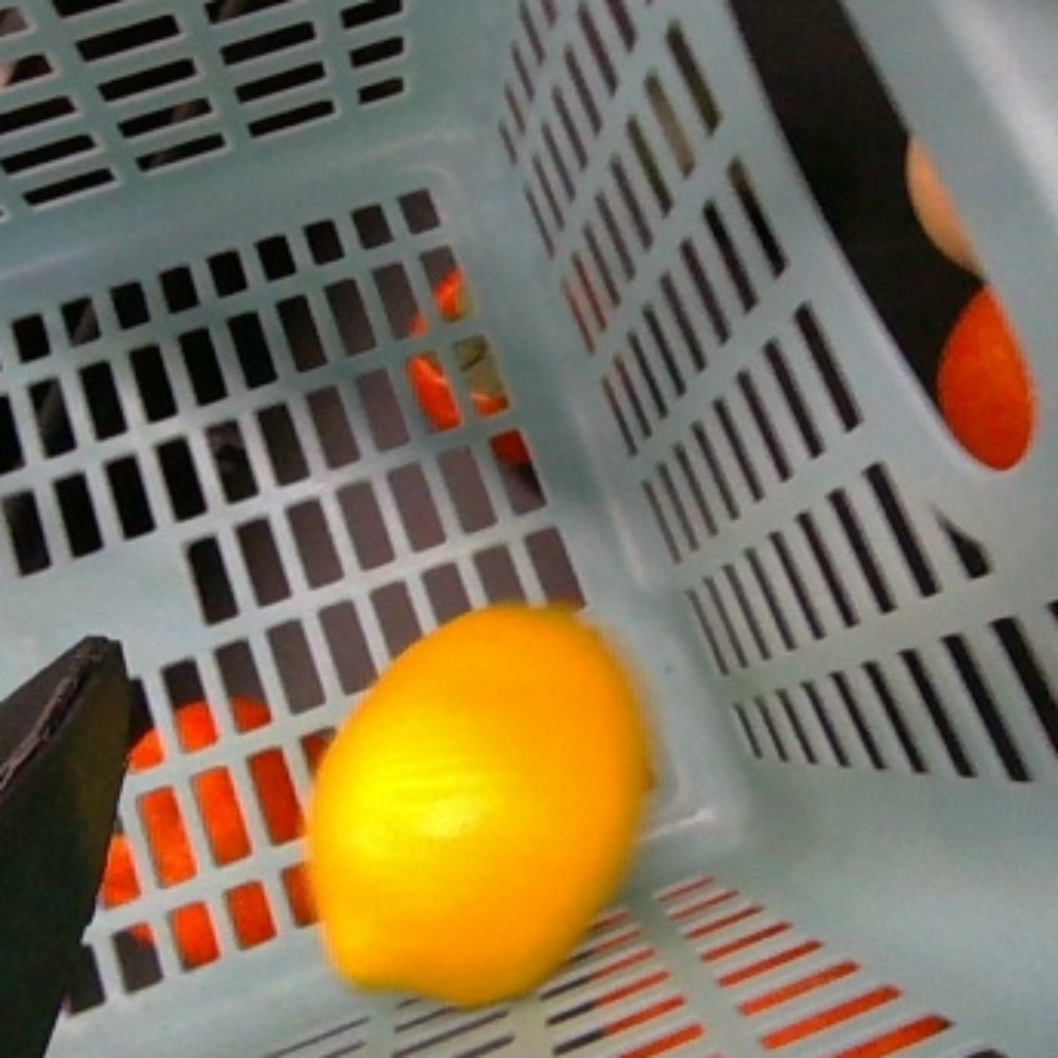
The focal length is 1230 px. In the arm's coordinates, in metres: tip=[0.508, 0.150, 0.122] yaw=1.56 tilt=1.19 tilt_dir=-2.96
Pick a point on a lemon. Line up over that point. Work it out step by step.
Lemon: at (478, 807)
Spot straight below the gripper: (904, 983)
Gap right in the image ≈ -0.072 m
Gap up in the image ≈ 0.034 m
Image right, in the arm's axes = (cos(yaw), sin(yaw)) = (cos(1.56), sin(1.56)) = (0.011, 1.000)
Image up, in the arm's axes = (-sin(yaw), cos(yaw)) = (-1.000, 0.011)
Move = gap right × image right + gap up × image up = -0.072 × (0.011, 1.000) + 0.034 × (-1.000, 0.011) = (-0.035, -0.072) m
New position = tip + move = (0.508, 0.150) + (-0.035, -0.072) = (0.473, 0.078) m
Distance to move = √((-0.035)² + (-0.072)²) = 0.080 m
Lined up already (within 0.02 m)? 0.080 ≥ 0.02, so no
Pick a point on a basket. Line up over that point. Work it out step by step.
Basket: at (152, 121)
Spot straight below the gripper: (904, 983)
Gap right in the image ≈ -0.139 m
Gap up in the image ≈ 0.197 m
Image right, in the arm's axes = (cos(yaw), sin(yaw)) = (cos(1.56), sin(1.56)) = (0.011, 1.000)
Image up, in the arm's axes = (-sin(yaw), cos(yaw)) = (-1.000, 0.011)
Move = gap right × image right + gap up × image up = -0.139 × (0.011, 1.000) + 0.197 × (-1.000, 0.011) = (-0.199, -0.137) m
New position = tip + move = (0.508, 0.150) + (-0.199, -0.137) = (0.309, 0.013) m
Distance to move = √((-0.199)² + (-0.137)²) = 0.242 m
Lined up already (within 0.02 m)? 0.242 ≥ 0.02, so no
